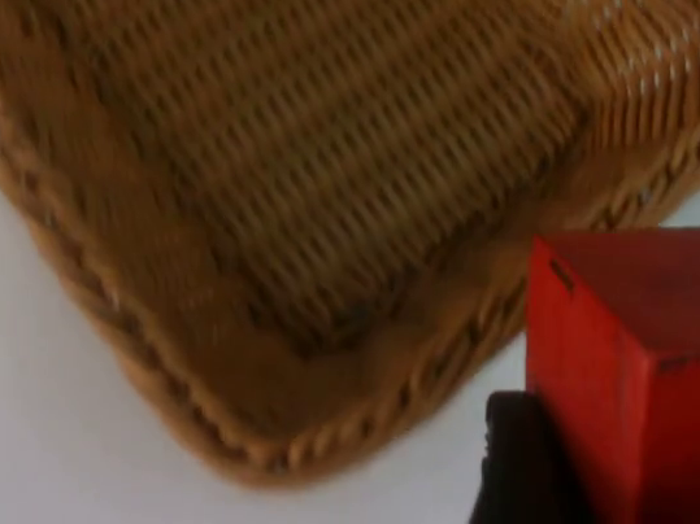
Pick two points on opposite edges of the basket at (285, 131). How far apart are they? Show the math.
Physical size ≈ 18.1 cm
Edges: (5, 193), (691, 193)
Size in pixels = 691 − 5 = 686 px
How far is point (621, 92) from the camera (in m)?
0.261
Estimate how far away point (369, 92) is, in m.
0.275
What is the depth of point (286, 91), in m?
0.273
